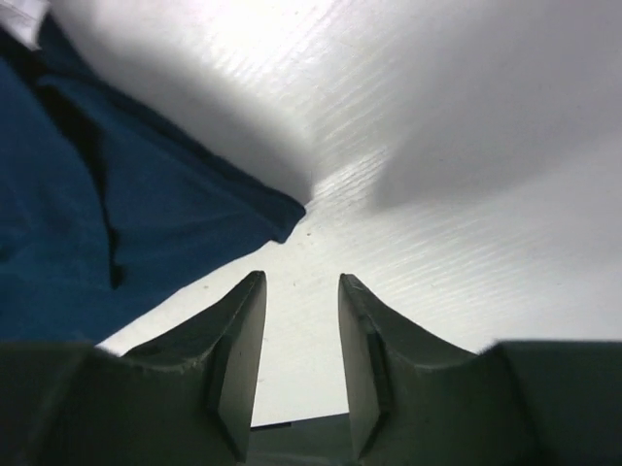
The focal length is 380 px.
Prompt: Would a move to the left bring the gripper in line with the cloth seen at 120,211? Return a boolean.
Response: true

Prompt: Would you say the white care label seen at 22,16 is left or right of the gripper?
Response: Left.

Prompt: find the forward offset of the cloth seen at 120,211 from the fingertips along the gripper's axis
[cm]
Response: 5.3 cm along the approach axis.

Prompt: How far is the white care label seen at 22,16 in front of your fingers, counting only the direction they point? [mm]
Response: 73 mm forward.

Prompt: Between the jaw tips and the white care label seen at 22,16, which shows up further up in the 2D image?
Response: In the 2D image, the white care label seen at 22,16 appears further up.

